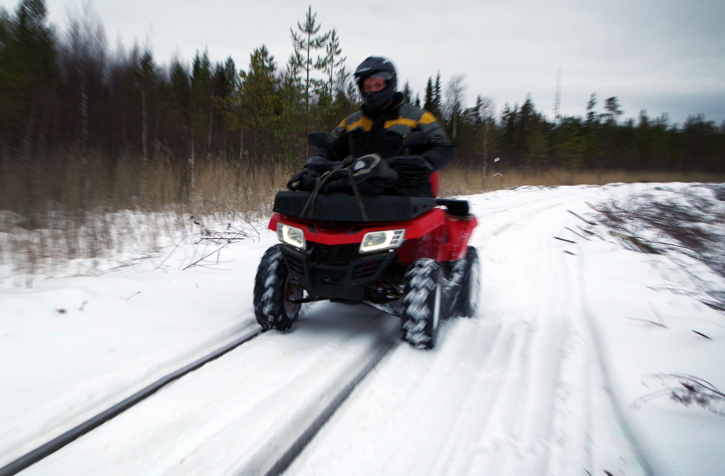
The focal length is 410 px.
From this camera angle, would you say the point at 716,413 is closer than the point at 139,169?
Yes

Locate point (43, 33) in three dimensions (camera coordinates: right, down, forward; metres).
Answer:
(-6.80, -4.37, 8.68)

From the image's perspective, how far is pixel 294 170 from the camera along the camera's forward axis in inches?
392

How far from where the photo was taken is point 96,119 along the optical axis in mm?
8969

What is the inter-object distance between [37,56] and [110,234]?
5.73 metres

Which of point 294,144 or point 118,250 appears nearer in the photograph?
point 118,250

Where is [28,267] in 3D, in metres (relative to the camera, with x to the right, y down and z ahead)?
(-2.98, 0.27, 3.64)

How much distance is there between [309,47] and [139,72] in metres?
5.67

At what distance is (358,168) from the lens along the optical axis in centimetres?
237

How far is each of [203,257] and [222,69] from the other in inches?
1417

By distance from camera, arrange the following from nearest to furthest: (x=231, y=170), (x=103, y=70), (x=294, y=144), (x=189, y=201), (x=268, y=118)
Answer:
(x=189, y=201) → (x=231, y=170) → (x=103, y=70) → (x=294, y=144) → (x=268, y=118)

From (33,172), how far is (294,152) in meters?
7.61

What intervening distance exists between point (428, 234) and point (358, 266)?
1.70 ft

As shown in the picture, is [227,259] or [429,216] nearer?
[429,216]

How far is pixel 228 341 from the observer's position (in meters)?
2.55

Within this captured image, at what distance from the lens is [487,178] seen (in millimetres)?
20609

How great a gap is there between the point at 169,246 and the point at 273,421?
13.0 feet

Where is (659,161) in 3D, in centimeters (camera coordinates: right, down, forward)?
(2521, -650, 3462)

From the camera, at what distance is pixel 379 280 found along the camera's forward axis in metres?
2.55

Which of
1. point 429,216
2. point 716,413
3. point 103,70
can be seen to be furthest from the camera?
point 103,70

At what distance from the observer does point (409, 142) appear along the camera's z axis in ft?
8.50

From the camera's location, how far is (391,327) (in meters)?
2.94

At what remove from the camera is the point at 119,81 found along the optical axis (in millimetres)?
10695
